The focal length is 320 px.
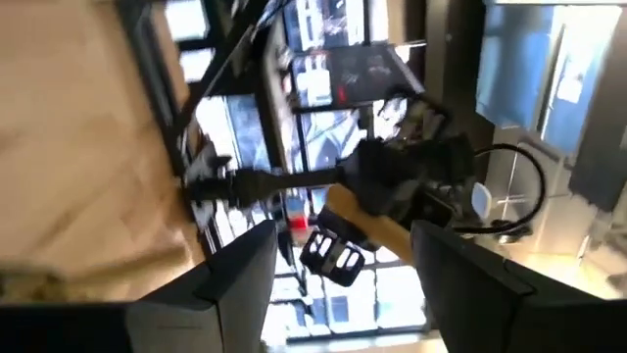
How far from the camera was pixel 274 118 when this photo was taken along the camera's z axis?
104.5cm

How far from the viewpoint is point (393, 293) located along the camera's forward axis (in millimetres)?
4467

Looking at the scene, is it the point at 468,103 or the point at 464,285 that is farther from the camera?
the point at 468,103

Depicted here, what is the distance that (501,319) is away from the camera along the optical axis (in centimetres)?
6.2

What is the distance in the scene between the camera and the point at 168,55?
1.963ft

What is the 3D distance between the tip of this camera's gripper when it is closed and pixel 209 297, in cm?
6.0

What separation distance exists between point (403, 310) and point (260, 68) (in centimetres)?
444.7

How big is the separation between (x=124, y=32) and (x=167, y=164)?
0.736 feet

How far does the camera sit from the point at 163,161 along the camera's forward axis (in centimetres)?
57.0

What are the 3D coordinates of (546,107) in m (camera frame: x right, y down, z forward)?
(1.940, -0.591, 2.691)

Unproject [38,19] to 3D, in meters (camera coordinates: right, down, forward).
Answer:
(-0.303, -0.169, 0.337)

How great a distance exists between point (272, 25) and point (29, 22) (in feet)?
3.398

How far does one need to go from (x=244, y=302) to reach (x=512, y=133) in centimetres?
409.1

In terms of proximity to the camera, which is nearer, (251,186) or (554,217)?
(251,186)

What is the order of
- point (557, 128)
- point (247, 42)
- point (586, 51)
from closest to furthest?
point (247, 42)
point (586, 51)
point (557, 128)

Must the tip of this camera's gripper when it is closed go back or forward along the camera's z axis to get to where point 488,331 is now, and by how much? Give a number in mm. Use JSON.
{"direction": "back", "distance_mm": 43}

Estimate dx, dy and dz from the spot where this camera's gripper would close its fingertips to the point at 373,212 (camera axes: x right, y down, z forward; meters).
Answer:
(0.030, 0.009, 0.132)

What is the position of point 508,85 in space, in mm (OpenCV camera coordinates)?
(1898, -908, 3157)

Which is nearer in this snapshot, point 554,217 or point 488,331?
point 488,331

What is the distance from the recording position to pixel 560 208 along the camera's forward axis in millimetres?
2819

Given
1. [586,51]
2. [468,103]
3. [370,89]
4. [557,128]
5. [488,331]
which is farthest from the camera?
[468,103]

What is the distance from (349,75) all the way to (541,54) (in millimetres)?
2255

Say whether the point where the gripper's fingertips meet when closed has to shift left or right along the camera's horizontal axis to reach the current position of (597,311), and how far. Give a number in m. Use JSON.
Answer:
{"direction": "right", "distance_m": 0.028}

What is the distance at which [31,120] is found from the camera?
316 mm

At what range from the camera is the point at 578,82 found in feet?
7.514

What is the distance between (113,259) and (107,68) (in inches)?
10.39

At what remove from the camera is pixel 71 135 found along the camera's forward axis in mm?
363
